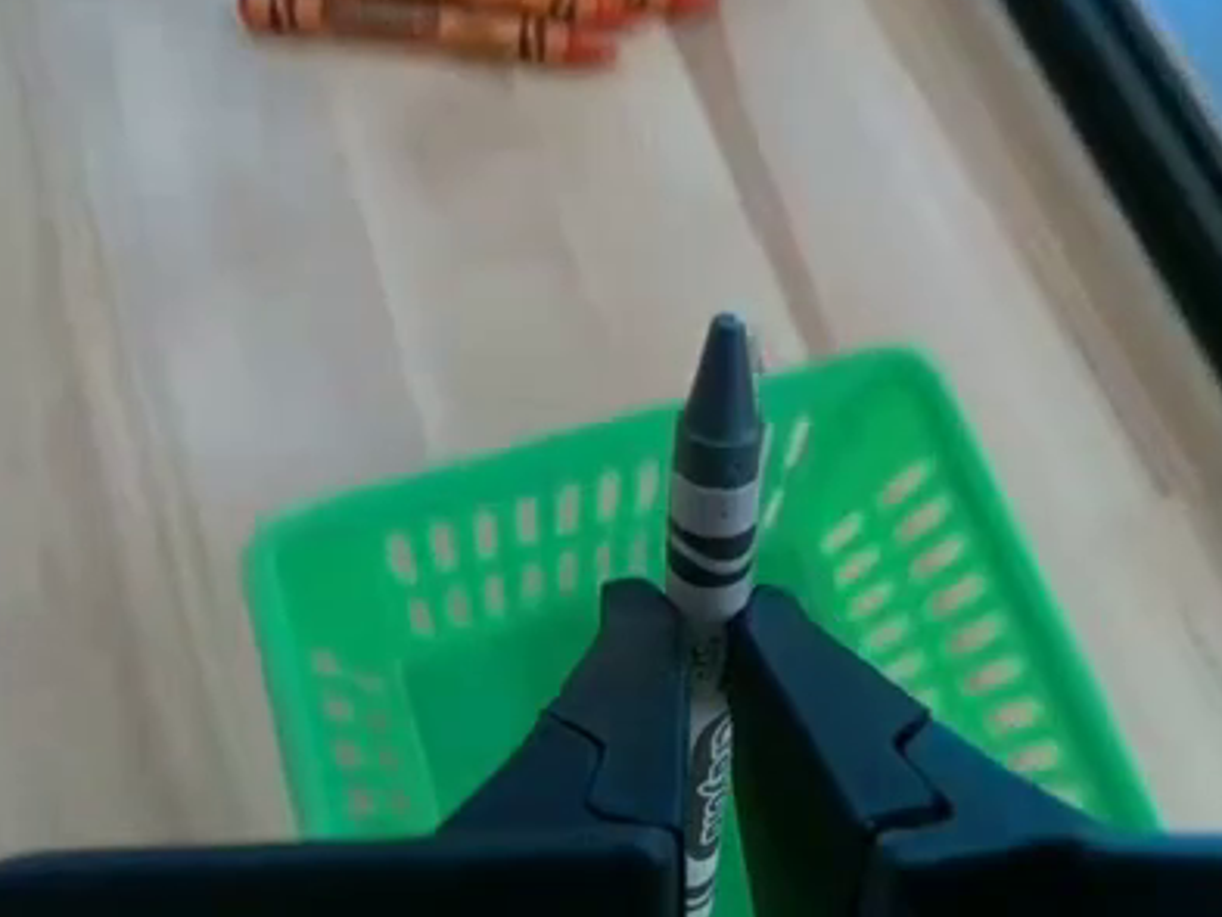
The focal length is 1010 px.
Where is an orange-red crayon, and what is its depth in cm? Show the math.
Pixel: (309, 10)
Opposite edges: (237, 3), (614, 47)
Size in pixels = sqrt((614 - 237)**2 + (47 - 3)**2) = 380 px
Real size ~ 9.2 cm
Depth = focal length * real size / size in pixels = 1010 * 9.2 / 380 = 24.5 cm
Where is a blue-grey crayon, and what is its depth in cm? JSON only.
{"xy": [716, 449], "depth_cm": 9.0}
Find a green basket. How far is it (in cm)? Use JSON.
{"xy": [418, 582], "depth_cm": 16.8}
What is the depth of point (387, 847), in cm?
3.6
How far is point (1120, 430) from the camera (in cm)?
23.3
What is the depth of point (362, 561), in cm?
15.5
